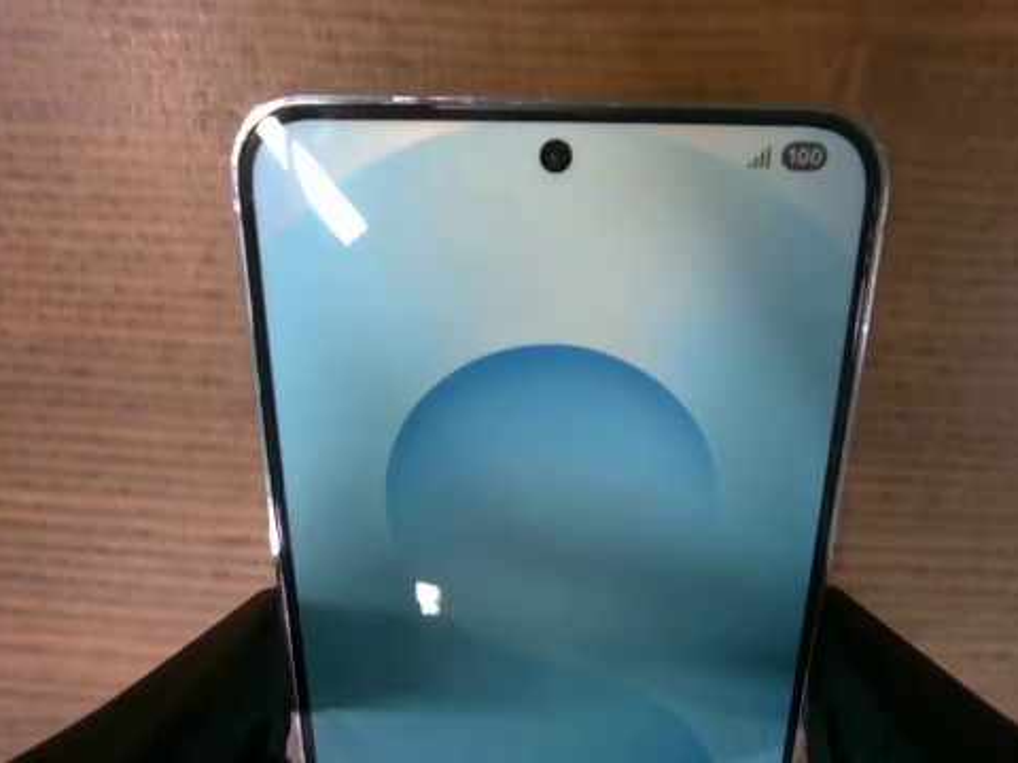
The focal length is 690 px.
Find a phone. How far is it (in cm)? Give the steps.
Pixel: (563, 278)
Endpoints: (264, 430), (847, 430)
Apparent size = 847 - 264 = 583 px
Real size ≈ 6.9 cm
Distance = focal length × real size / apparent size = 690 × 6.9 / 583 = 8.2 cm
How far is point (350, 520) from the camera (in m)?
0.084
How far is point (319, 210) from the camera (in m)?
0.074
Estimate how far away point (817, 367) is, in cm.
7.9
